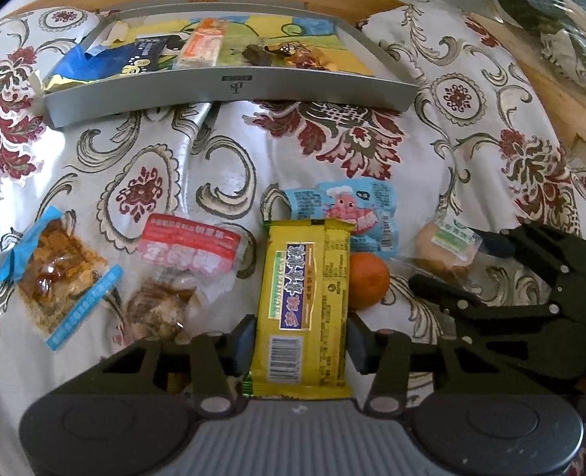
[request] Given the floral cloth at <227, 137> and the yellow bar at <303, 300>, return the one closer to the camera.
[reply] The yellow bar
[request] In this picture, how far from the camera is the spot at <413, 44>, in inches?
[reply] Approx. 11.9 in
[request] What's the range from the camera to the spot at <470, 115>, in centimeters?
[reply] Approx. 26.3 cm
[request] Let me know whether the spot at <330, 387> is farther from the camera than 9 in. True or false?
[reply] False
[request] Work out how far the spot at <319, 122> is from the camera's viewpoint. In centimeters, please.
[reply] Approx. 22.5 cm
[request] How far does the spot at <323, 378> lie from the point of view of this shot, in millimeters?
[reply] Approx. 124 mm
